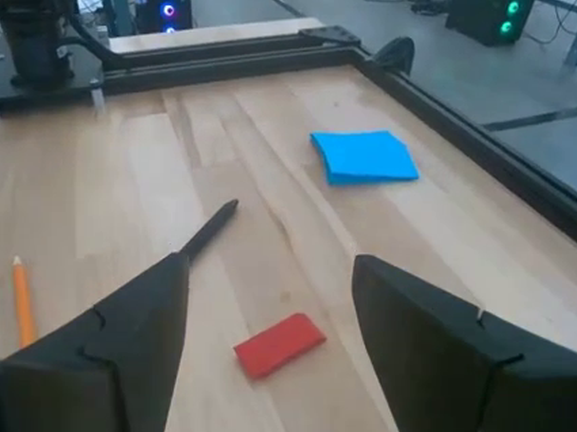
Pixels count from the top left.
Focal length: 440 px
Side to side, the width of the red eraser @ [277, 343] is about 2.1 cm.
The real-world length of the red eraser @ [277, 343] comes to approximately 4.8 cm.
